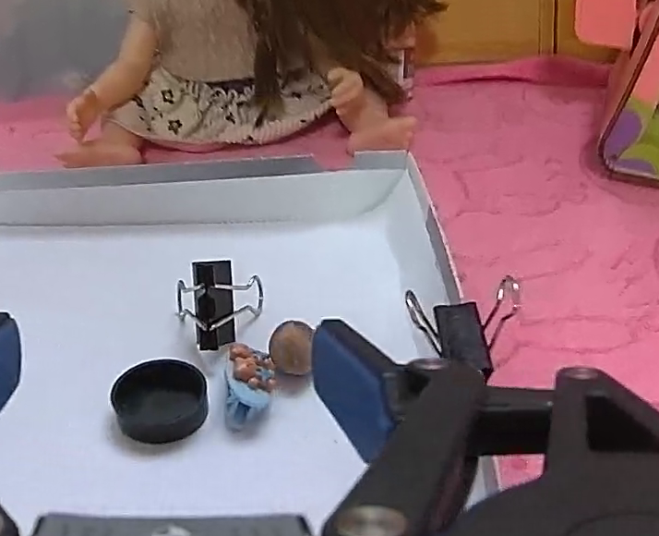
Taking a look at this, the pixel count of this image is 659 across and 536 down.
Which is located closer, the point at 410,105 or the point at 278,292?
the point at 278,292

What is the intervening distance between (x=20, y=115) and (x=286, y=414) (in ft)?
1.249

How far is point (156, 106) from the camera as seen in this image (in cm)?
43.9

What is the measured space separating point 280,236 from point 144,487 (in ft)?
0.506

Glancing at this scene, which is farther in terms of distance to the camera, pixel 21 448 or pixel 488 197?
pixel 488 197

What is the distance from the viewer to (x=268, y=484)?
217 mm

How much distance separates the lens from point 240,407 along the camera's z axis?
0.771ft

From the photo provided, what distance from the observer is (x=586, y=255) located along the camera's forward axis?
31.6cm

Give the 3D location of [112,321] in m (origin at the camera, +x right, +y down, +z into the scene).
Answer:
(-0.092, 0.024, 0.286)

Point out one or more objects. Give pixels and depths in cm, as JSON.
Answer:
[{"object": "small blue charm", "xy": [251, 387], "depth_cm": 23.5}]

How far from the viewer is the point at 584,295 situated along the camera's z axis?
293 mm

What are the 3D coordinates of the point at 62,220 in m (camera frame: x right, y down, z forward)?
(-0.141, -0.024, 0.345)

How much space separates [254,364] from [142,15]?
277 mm

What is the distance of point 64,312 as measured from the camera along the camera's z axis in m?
0.288

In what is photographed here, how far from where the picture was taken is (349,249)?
1.057 feet

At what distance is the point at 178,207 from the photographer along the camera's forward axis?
341 millimetres

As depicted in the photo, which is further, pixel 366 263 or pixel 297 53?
pixel 297 53

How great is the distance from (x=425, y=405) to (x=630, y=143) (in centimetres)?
31.8
